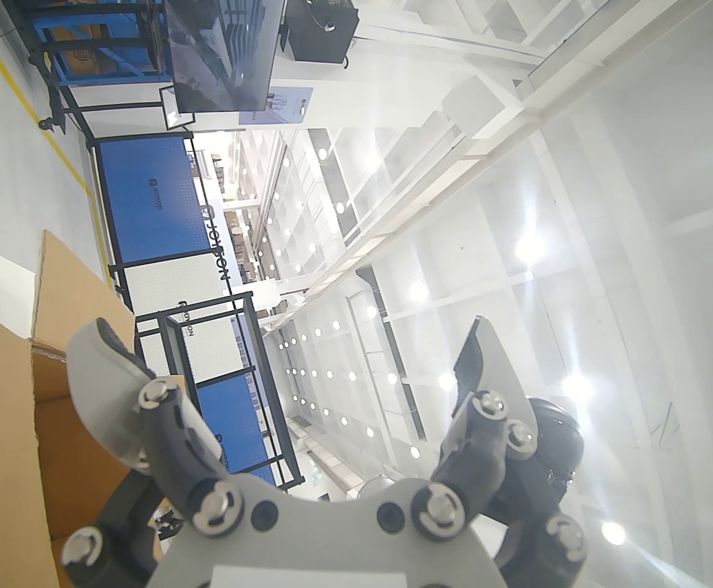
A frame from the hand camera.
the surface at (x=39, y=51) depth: 5.5 ft
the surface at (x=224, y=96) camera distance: 8.1 ft
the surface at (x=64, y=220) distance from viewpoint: 6.6 ft
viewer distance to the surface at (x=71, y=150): 7.9 ft
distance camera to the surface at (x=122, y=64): 7.3 ft
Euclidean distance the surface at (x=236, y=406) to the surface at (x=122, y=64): 10.7 ft
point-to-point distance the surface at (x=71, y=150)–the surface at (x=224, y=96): 5.0 ft
